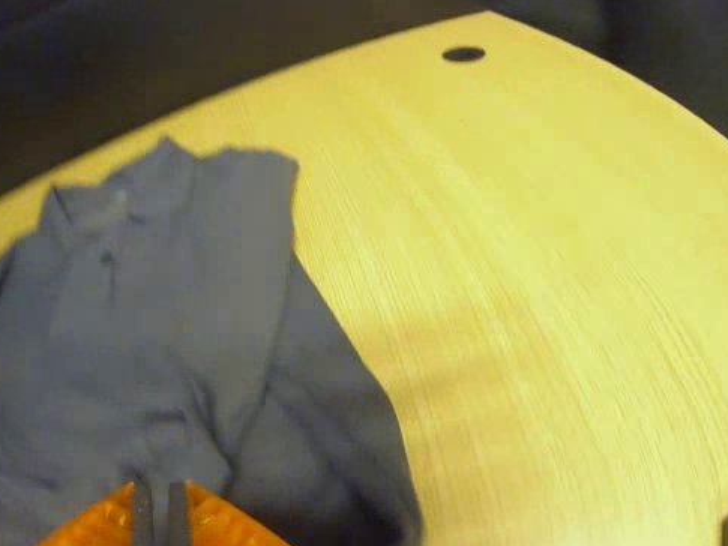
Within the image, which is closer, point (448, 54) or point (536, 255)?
point (536, 255)

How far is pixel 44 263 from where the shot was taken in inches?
16.25

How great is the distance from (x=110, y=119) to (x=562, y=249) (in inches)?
21.97

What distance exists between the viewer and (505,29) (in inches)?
22.43

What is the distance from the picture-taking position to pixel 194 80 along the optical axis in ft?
1.821

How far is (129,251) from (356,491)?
1.034 ft

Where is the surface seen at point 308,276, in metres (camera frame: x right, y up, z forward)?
(-0.038, -0.003, 0.331)

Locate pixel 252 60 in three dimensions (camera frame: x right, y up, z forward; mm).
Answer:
(-118, 312, 567)

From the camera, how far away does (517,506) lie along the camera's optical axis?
201mm

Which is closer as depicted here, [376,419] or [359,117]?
[376,419]

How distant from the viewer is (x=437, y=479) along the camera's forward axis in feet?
0.723

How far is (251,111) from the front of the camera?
54.4 cm

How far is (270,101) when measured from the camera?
553 millimetres

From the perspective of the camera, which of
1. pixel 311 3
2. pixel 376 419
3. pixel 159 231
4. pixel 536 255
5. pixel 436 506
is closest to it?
pixel 436 506

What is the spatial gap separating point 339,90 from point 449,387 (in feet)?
1.339

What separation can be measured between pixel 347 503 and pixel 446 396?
0.080m

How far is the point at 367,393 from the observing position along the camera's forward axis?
0.260m

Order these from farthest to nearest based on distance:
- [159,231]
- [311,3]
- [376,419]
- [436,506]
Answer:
[311,3], [159,231], [376,419], [436,506]

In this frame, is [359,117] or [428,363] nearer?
[428,363]

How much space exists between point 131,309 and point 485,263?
0.835ft

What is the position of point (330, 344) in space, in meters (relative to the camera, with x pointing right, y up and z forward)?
(-0.019, -0.048, 0.290)

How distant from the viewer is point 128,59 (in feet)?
1.605

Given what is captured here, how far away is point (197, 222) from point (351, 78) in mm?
292
